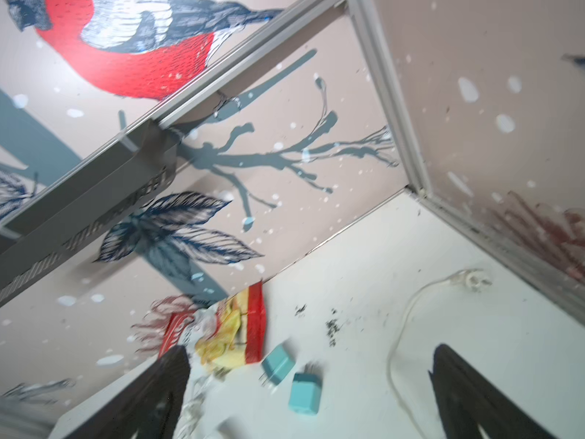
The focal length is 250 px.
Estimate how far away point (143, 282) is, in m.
0.611
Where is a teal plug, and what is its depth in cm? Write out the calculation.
Location: (278, 363)
Endpoints: (264, 378), (288, 354)
Size in the image = √((288 - 264)² + (378 - 354)²) = 34 px
Real size ≈ 5.4 cm
Depth = focal length · real size / size in the image = 250 · 5.4 / 34 = 39.7 cm
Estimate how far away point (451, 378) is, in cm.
8.1
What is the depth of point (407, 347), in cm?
35.9
